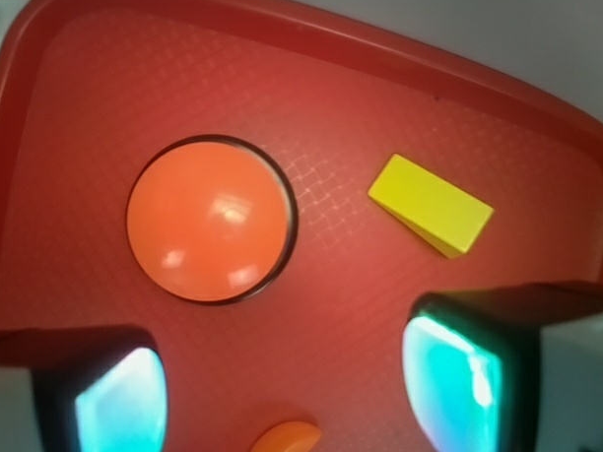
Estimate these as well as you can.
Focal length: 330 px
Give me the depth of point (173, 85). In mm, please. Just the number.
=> 171
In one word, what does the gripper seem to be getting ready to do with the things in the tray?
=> grasping
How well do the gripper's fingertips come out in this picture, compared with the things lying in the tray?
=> The fingertips look blurry and glow brightly, while the things in the tray are clearer.
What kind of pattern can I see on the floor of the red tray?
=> a fine crisscross texture
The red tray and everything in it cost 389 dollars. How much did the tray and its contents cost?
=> 389 dollars
